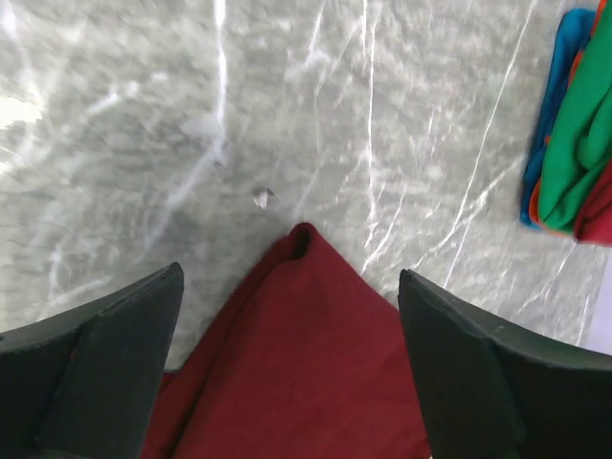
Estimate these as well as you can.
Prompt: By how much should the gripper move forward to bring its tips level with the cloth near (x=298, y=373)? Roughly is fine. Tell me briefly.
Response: Around 6 millimeters to go.

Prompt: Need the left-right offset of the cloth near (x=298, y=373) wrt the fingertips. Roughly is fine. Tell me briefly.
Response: Best guess: 2 millimeters to the right.

